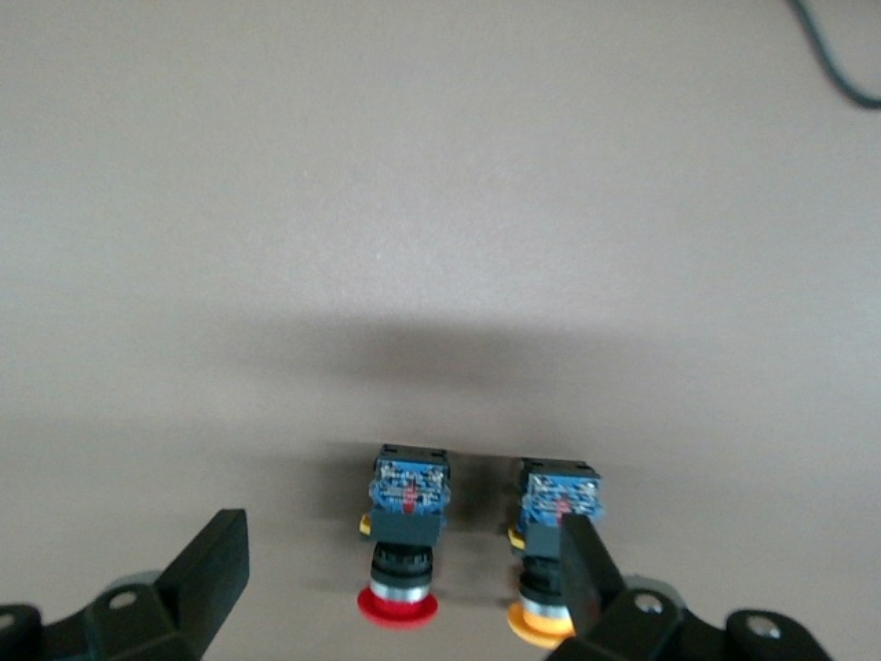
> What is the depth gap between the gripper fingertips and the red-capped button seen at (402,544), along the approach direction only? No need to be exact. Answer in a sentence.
The axial distance from the jaws to the red-capped button seen at (402,544) is 8 centimeters.
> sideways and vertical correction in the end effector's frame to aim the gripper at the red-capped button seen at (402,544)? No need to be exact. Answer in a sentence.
To center the red-capped button seen at (402,544) on the tool axis, the gripper moves 1 centimeter to the left and 5 centimeters down.
